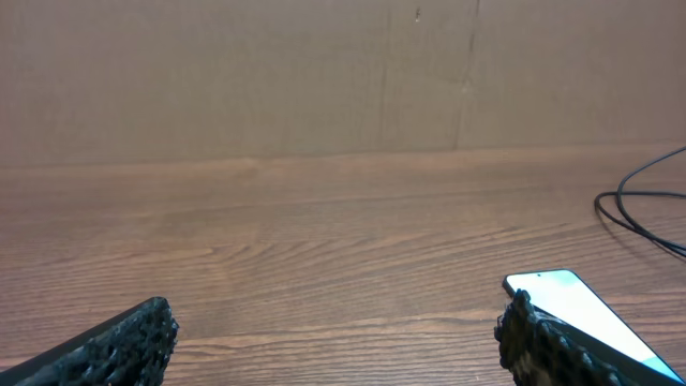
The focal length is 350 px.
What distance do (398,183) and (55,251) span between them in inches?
17.15

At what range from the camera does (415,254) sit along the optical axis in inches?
15.20

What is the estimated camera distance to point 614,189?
523 millimetres

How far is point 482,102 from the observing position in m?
0.625

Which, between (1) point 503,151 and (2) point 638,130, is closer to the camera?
(1) point 503,151

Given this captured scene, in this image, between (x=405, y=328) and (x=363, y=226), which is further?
(x=363, y=226)

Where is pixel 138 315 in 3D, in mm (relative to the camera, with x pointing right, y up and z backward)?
(-48, -29, -81)

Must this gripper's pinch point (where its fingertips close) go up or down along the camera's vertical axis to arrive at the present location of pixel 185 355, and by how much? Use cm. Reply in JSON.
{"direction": "down", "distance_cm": 9.4}

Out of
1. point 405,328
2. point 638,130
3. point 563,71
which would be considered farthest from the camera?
point 638,130

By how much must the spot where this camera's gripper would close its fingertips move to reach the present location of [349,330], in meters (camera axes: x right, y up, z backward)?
(0.006, -0.083, -0.202)

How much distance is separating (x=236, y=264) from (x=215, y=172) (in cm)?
23.8

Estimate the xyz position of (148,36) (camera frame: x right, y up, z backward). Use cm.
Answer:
(-28.8, 23.0, -50.7)

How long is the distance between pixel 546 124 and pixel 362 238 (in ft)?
1.580

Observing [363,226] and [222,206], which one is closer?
[363,226]

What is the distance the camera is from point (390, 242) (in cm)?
40.3

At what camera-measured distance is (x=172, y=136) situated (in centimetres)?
58.0

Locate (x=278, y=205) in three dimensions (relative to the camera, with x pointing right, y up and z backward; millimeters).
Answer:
(-89, -16, -471)

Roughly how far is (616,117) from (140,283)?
841 millimetres

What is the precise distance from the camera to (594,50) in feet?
1.983

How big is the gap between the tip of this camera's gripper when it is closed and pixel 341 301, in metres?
0.240

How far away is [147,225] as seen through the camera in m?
0.428

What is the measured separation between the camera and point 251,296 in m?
0.329

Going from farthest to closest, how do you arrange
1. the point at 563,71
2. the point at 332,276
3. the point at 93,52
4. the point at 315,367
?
the point at 563,71, the point at 93,52, the point at 332,276, the point at 315,367

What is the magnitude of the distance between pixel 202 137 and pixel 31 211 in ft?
0.811

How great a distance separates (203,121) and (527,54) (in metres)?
0.562

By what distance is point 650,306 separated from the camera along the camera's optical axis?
12.75 inches

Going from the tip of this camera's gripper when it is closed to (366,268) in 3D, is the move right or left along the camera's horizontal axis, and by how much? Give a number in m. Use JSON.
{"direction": "right", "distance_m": 0.024}
